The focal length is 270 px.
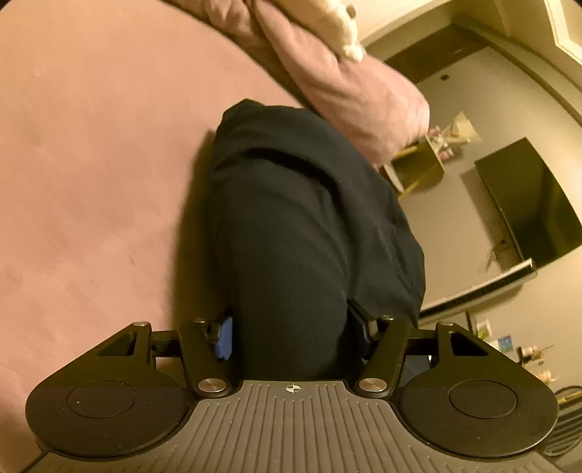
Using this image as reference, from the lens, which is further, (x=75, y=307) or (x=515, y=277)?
(x=515, y=277)

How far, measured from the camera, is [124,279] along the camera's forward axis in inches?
6.41

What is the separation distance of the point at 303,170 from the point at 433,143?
2088mm

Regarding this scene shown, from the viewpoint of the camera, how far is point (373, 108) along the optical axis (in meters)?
0.57

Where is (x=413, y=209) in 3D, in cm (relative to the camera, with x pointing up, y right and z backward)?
(26.5, 101.8, -211.5)

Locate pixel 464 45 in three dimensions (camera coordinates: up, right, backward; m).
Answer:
(2.431, 2.150, -2.193)

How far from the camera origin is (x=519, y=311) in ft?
3.94

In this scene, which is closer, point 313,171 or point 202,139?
point 313,171

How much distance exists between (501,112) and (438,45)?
162.2cm

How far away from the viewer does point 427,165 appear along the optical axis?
2.06 meters

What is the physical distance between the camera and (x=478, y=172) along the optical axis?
176.3 centimetres

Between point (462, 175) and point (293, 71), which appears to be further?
point (462, 175)

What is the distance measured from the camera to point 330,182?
186mm

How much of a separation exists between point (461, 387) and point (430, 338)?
0.03 meters

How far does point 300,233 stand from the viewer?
6.08 inches

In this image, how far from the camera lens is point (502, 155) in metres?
1.57

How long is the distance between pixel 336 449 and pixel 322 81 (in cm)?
62.1
